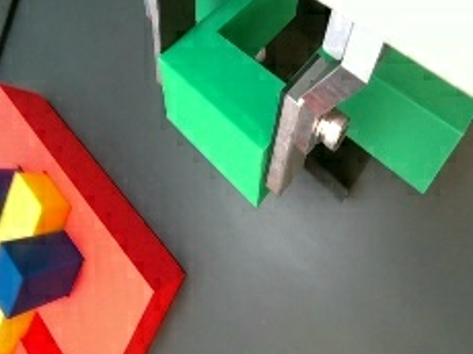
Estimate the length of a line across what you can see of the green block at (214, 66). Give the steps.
True size ≈ 5.3 cm
Opposite edges: (161, 58), (271, 75)
Size in pixels = √((271 − 161)² + (75 − 58)²) = 111 px
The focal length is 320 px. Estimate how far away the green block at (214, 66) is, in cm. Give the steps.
Depth = focal length × true size ÷ size in pixels = 320 × 5.3 ÷ 111 = 15.3 cm
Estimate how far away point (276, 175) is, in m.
0.13
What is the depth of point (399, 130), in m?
0.15
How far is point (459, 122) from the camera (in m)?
0.13
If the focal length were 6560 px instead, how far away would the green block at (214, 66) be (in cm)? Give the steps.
Depth = focal length × true size ÷ size in pixels = 6560 × 5.3 ÷ 111 = 313.2 cm
